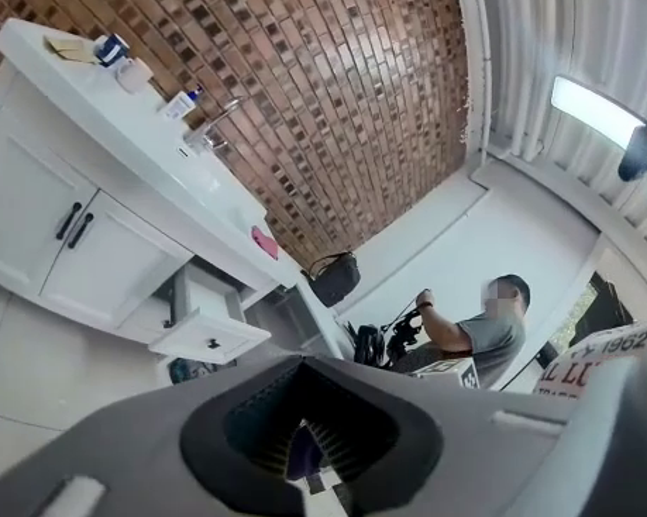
[request] How far away does the spot at [326, 158] sit from the point where this was shot? Answer in a sentence.
[reply] As far as I can tell, the spot at [326, 158] is 112.3 centimeters from the camera.
[request] How far away does the spot at [402, 250] sit from the point where this was shot? Answer in a sentence.
[reply] As far as I can tell, the spot at [402, 250] is 173.9 centimeters from the camera.
[request] How far away does the spot at [223, 172] sit from the point where this was shot? Answer in a sentence.
[reply] As far as I can tell, the spot at [223, 172] is 84.8 centimeters from the camera.
[request] How far away does the spot at [159, 179] sit from the point where this was shot? Answer in a sentence.
[reply] As far as I can tell, the spot at [159, 179] is 33.9 centimeters from the camera.
[request] How far away does the spot at [334, 155] sit from the point where this was shot? Answer in a sentence.
[reply] As far as I can tell, the spot at [334, 155] is 113.8 centimeters from the camera.
